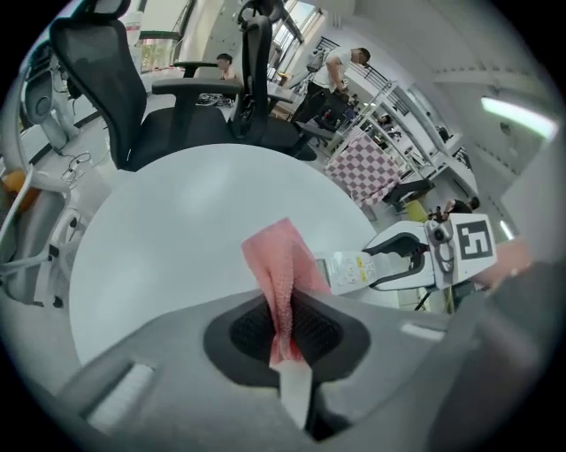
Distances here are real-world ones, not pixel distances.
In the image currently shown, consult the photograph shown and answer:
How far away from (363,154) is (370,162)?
0.12 m

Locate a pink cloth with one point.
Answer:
(285,266)

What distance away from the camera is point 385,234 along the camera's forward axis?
184 millimetres

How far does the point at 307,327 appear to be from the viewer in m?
0.08

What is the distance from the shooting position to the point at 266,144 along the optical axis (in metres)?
0.68

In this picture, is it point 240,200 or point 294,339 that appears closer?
point 294,339

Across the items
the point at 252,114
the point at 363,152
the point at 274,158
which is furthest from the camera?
the point at 363,152

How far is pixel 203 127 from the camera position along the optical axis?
52.9 cm

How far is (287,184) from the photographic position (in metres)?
0.22

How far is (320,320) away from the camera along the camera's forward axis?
6.6cm

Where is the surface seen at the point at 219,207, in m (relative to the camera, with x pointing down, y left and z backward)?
(-0.018, 0.071, -0.141)

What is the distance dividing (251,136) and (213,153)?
1.922 ft

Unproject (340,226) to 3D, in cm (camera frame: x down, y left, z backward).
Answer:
(0.7, -10.6, -23.5)

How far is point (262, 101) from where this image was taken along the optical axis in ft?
1.63

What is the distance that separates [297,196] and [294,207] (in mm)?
26

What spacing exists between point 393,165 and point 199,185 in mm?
1667

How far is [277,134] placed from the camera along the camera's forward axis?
26.83 inches

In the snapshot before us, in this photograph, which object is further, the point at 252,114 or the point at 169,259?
the point at 252,114
